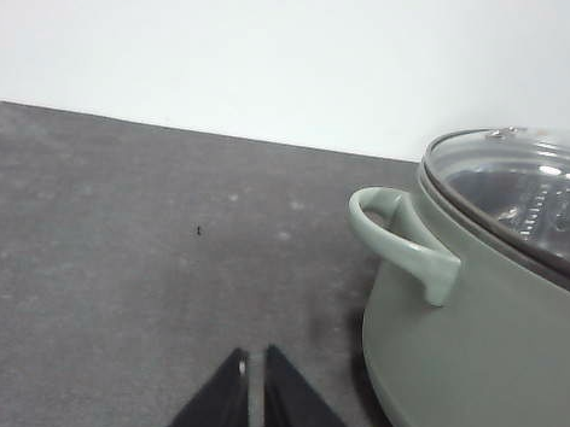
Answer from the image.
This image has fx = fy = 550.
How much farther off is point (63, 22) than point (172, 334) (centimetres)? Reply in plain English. Point (63, 22) is farther by 32 cm.
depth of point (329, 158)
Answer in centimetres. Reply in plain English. Estimated at 73 cm.
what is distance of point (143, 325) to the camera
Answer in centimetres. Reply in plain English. It's roughly 35 cm from the lens.
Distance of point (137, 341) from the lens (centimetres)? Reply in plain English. Maybe 33 cm.
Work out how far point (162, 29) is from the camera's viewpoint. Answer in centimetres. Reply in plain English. Maybe 67 cm.
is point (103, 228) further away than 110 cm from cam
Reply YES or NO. NO
